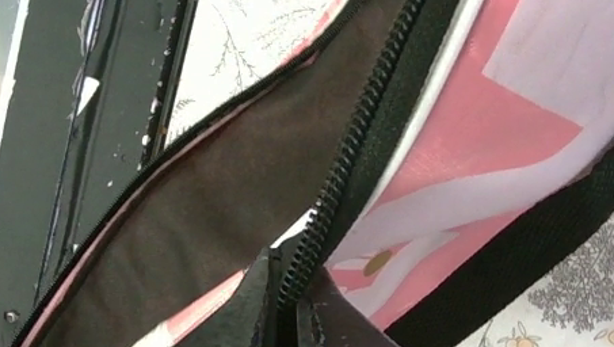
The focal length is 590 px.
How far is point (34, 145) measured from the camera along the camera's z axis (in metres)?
0.437

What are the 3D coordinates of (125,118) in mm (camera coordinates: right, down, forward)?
(-132, -40, 423)

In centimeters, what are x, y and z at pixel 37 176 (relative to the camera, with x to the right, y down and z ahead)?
(-20.5, 0.3, 43.8)

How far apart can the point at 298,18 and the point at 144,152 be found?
5.71 inches

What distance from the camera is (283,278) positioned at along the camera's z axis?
119mm

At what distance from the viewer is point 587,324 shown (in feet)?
1.180

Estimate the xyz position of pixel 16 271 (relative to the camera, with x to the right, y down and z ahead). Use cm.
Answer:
(-22.5, 7.6, 44.4)

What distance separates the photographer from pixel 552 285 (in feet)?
1.191

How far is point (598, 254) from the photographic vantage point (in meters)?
0.358

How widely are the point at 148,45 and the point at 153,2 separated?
3.1 cm

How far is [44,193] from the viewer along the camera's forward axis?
43.7 centimetres

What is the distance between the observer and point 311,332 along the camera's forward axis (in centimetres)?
9.0

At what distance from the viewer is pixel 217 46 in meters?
0.406

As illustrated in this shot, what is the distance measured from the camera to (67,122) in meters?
0.431

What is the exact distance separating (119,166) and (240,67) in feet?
0.379
